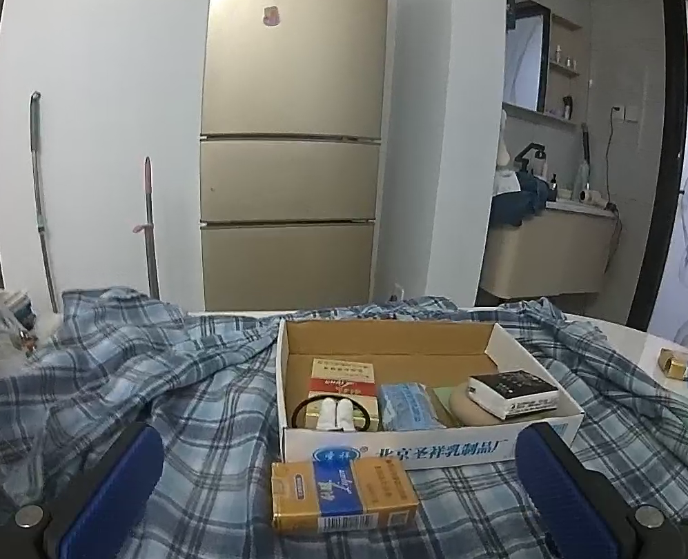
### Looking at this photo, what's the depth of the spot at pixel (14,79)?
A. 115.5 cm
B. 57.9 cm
A

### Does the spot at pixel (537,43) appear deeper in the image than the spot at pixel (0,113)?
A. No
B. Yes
B

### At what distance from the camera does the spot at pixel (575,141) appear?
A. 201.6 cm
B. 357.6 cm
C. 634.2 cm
A

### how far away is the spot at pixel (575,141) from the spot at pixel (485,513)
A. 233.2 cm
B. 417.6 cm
A

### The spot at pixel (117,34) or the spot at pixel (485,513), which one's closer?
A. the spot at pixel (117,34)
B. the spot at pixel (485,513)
B

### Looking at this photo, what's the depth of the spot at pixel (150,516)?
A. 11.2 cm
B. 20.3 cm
B

